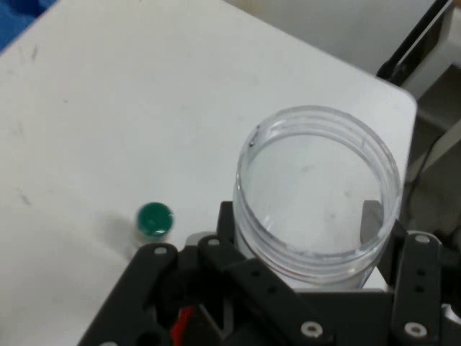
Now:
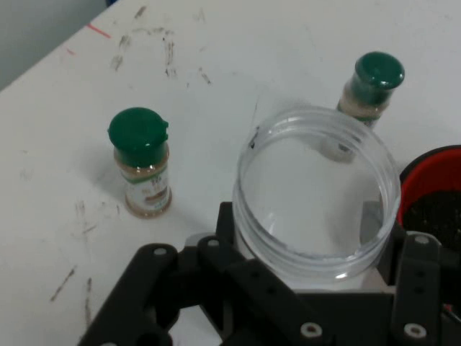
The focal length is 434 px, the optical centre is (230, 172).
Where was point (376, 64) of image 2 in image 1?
[149, 219]
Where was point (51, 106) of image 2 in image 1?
out of view
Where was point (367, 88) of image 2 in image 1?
[143, 237]
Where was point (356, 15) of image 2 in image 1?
[164, 123]
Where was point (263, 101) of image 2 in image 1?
[78, 218]
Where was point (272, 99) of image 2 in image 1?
[87, 215]
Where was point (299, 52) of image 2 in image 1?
[113, 164]
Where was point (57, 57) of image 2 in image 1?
out of view
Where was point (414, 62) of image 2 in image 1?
[209, 167]
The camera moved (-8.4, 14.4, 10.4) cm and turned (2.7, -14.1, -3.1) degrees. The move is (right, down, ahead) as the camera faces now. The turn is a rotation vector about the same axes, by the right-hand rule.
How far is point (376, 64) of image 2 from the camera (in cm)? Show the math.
Match in image 1: (149, 219)
Lens distortion: small
Corrected for the turn = (149, 219) rotated by (-2.7, 14.1, 3.1) degrees = (254, 237)
Disparity in y = 237 - 64 = 173 px
Pixels from centre = 237 - 172 = 65 px
Depth = (focal length * move down - pixels from centre * move ahead) / disparity = (434 * 14.4 - 65 * 10.4) / 173 = (6249.6 - 676) / 173 = 5573.6 / 173 = 32.2 cm
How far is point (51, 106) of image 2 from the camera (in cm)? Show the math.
Match in image 1: out of view, so can't triangulate
Depth by eye ≈ 41.1 cm
